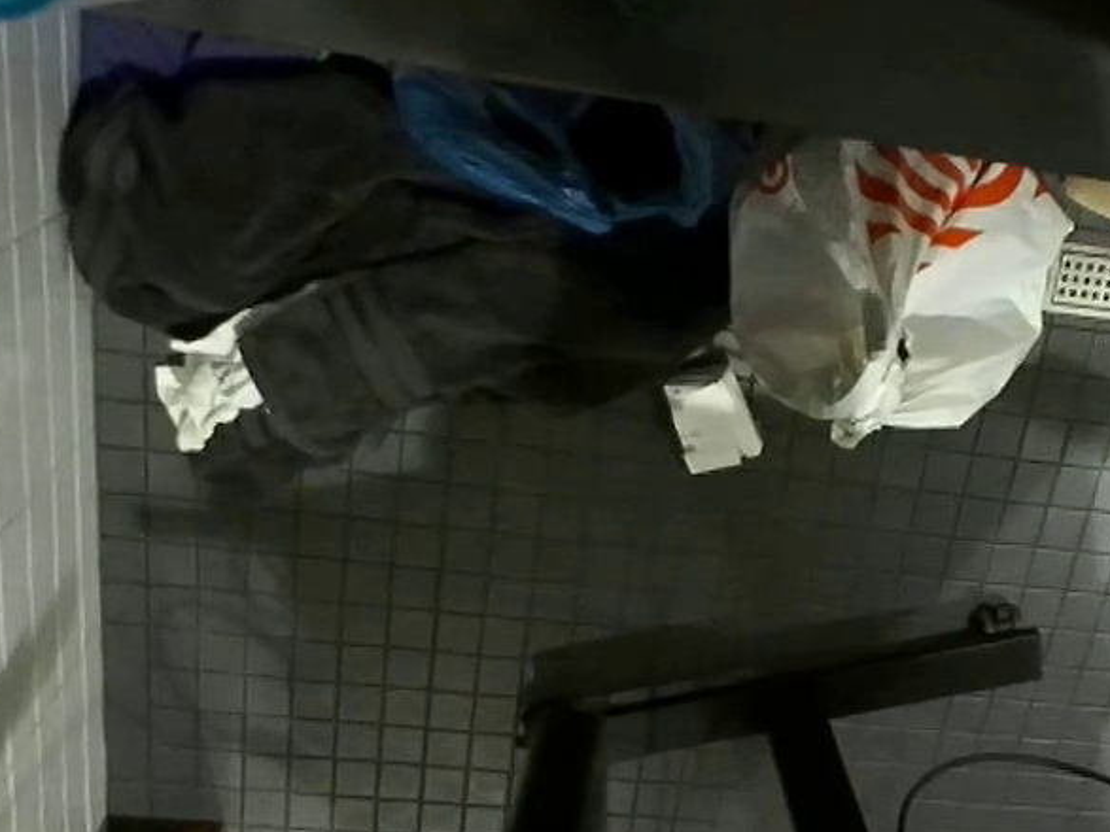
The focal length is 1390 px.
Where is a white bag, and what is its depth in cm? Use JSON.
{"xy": [891, 241], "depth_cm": 121.9}
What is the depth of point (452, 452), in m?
1.543
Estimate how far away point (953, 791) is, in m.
1.854
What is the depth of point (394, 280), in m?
1.364
